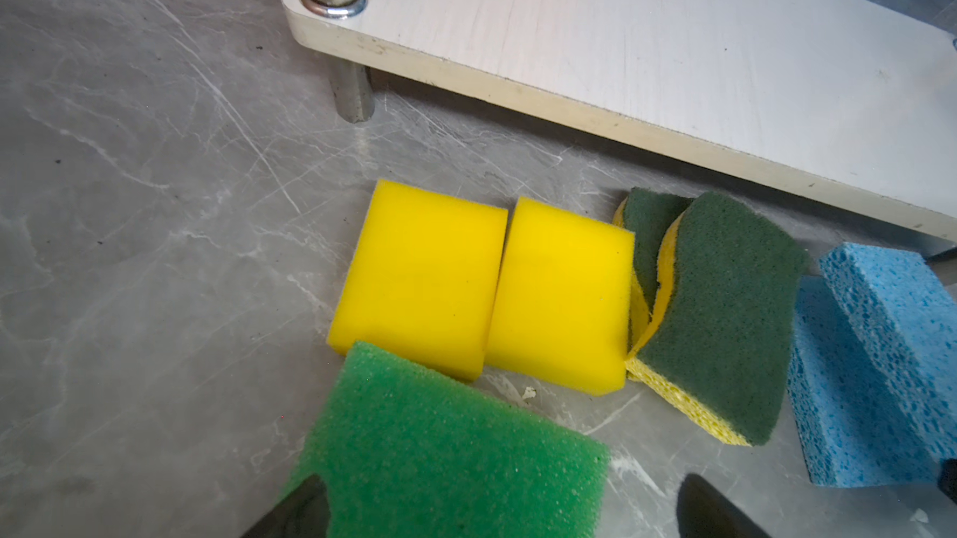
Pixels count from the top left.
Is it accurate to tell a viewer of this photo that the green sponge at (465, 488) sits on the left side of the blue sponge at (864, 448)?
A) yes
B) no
A)
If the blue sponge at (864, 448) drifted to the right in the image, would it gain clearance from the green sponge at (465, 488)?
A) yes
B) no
A)
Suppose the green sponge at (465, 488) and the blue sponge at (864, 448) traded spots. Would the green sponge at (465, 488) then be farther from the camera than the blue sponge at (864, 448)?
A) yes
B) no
A)
